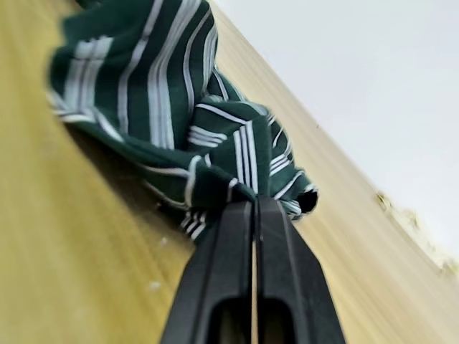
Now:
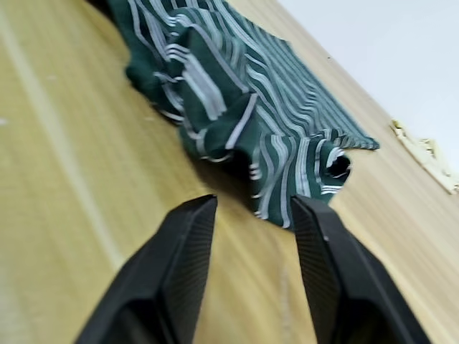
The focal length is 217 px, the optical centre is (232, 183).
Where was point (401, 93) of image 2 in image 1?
[380, 177]
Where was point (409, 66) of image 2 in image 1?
[388, 154]
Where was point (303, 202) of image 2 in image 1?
on the gripper
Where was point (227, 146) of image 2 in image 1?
moved
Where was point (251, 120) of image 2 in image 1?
moved
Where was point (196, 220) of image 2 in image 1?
on the gripper
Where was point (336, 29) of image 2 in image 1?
[321, 110]
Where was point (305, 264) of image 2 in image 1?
on the gripper
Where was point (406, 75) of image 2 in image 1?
[385, 162]
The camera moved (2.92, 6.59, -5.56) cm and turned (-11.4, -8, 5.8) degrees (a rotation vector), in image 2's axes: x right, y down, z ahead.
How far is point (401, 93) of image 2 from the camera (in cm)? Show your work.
In image 1: (380, 177)
Lens distortion: small
Corrected for the turn = (380, 177) rotated by (11.4, 8, -5.8) degrees = (432, 110)
Disparity in x = 432 - 401 = 31 px
Pixels from centre = 432 - 232 = 200 px
Depth = (focal length · move right - pixels from centre · move ahead) / disparity = (217 · 2.92 - 200 · (-5.56)) / 31 = (633.64 - (-1112)) / 31 = 1745.64 / 31 = 56.3 cm
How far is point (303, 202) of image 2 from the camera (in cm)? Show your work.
In image 1: it moves with the camera, so can't triangulate
Estimated depth ≈ 8.2 cm
